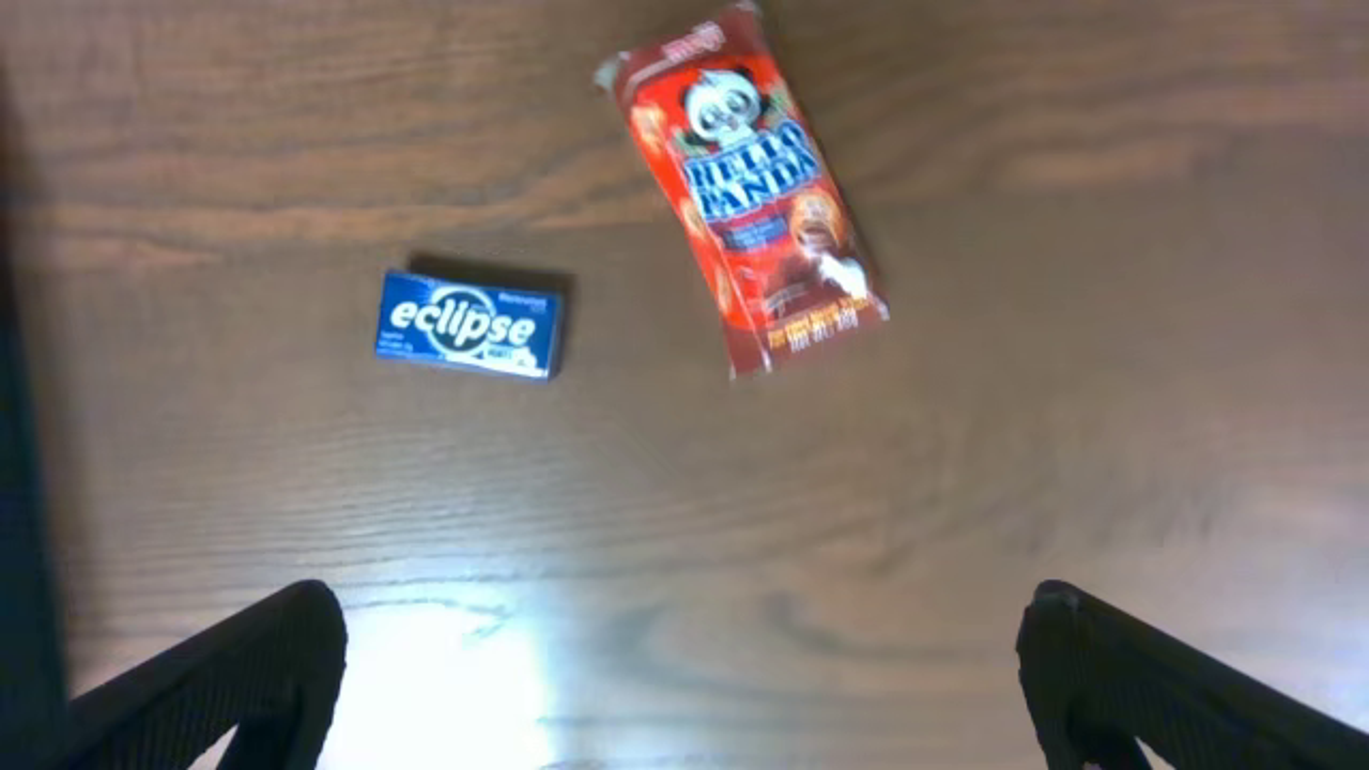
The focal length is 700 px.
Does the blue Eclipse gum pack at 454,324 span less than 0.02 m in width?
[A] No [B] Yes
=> [A] No
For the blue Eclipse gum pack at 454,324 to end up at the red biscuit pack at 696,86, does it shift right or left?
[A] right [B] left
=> [A] right
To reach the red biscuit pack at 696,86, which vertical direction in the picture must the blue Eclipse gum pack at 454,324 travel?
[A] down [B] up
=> [B] up
